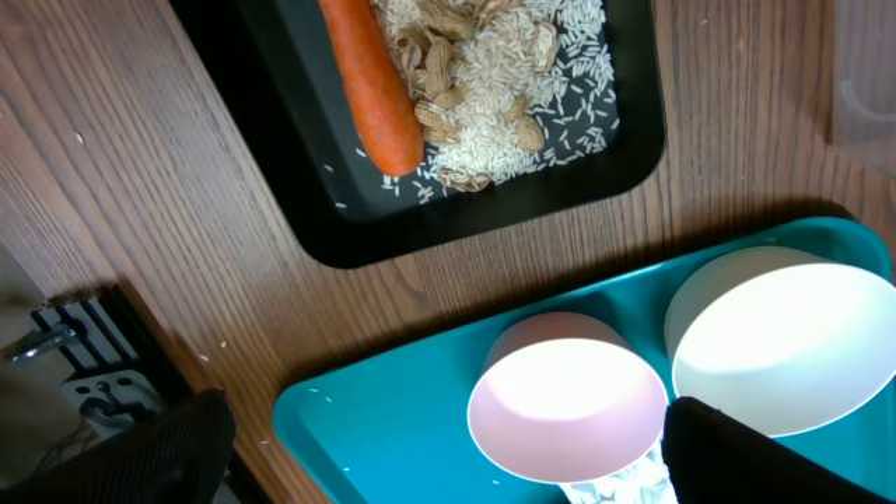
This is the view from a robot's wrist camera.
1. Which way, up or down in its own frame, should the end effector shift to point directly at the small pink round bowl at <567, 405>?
down
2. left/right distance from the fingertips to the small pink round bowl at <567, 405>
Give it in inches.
3 in right
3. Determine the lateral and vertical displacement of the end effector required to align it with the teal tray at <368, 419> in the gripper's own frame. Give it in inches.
2 in left, 8 in down
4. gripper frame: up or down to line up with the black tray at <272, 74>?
up
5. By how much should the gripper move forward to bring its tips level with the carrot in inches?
approximately 6 in
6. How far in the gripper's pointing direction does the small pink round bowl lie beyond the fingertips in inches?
approximately 7 in
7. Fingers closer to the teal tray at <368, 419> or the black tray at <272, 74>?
the black tray
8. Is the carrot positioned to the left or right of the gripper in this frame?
left
